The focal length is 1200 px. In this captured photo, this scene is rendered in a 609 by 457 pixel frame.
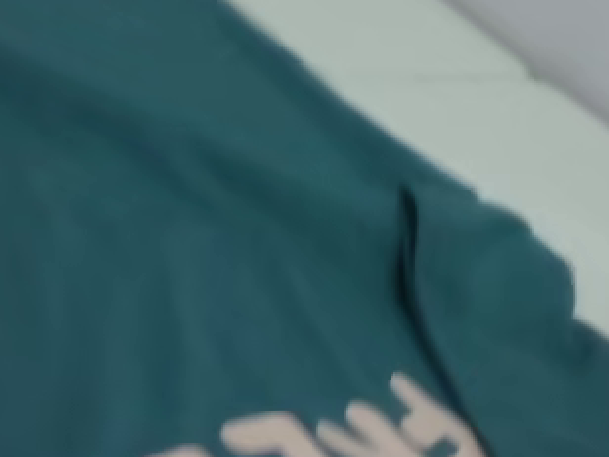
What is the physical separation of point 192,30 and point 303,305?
21.9 centimetres

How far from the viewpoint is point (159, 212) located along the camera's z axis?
0.440 m

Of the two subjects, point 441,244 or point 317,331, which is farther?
point 441,244

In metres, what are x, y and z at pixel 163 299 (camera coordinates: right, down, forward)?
(-0.047, 0.024, 0.396)

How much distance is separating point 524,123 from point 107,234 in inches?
16.80

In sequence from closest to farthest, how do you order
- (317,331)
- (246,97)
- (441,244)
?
(317,331) → (441,244) → (246,97)

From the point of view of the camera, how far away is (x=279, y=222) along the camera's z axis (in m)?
0.476

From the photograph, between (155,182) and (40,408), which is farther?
(155,182)

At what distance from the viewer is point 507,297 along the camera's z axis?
0.498 meters

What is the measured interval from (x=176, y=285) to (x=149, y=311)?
0.88 inches

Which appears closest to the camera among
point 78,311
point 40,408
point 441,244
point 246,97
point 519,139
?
point 40,408

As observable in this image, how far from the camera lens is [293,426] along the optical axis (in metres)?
0.376

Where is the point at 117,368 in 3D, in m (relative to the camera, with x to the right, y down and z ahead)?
(-0.055, 0.042, 0.354)

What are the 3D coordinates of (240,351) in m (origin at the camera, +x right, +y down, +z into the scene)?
(-0.021, 0.040, 0.394)

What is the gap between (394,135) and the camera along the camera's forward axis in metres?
0.591

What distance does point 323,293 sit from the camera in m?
0.452

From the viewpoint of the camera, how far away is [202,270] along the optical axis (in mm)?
423

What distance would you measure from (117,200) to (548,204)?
0.314 m

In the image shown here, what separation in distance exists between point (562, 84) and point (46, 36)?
1.604 ft

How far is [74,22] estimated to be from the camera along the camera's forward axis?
0.542 metres

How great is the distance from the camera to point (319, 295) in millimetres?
450

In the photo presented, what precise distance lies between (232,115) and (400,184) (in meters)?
0.083

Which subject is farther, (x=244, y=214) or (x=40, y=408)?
(x=244, y=214)
